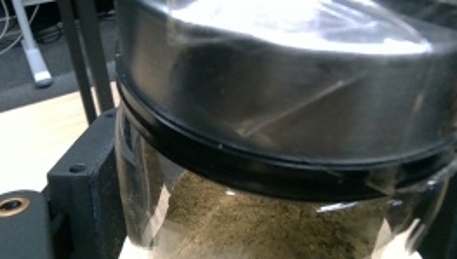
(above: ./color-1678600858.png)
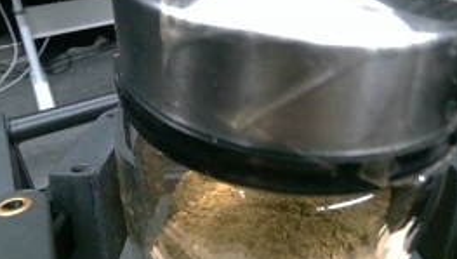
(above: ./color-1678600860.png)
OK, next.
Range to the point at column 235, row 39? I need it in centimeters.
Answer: The point at column 235, row 39 sits about 4.4cm away.
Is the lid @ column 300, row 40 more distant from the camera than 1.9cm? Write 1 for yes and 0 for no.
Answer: 1
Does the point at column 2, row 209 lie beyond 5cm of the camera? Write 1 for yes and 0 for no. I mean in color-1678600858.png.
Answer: 1
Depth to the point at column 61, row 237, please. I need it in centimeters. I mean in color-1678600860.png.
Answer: I'd estimate 7.0cm.
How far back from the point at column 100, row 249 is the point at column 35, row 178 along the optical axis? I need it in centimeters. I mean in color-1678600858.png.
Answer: Estimated 32.3cm.
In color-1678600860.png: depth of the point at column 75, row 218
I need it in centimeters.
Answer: I'd estimate 7.3cm.
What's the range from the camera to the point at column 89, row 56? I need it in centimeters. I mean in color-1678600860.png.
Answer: It's 212.0cm away.
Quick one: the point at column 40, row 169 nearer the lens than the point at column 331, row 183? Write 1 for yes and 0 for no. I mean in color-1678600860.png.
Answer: 0
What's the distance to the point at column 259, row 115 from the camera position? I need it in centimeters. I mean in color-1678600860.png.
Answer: Maybe 4.8cm.
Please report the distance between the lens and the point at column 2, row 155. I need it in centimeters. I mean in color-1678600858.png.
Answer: About 42.5cm.
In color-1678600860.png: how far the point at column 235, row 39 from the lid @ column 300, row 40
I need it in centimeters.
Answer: Somewhere around 0.7cm.
